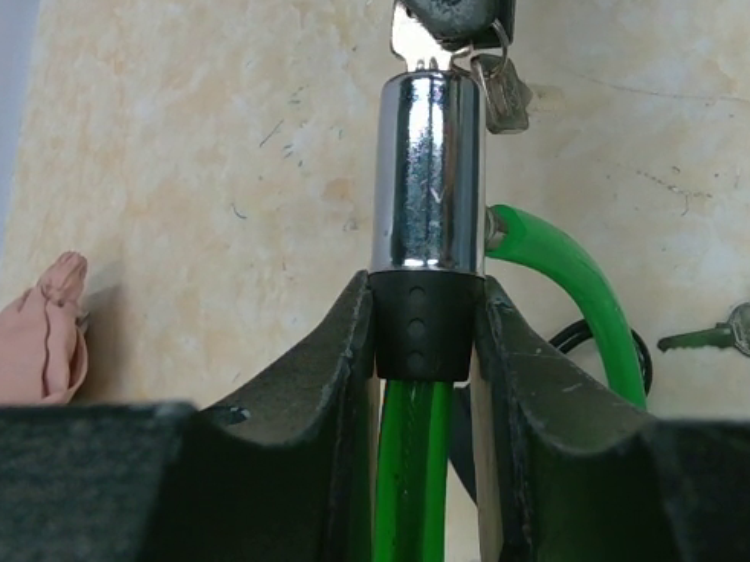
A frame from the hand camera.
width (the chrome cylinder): 2.0 centimetres
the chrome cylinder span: 3.8 centimetres
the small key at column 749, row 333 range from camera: 23.6 centimetres
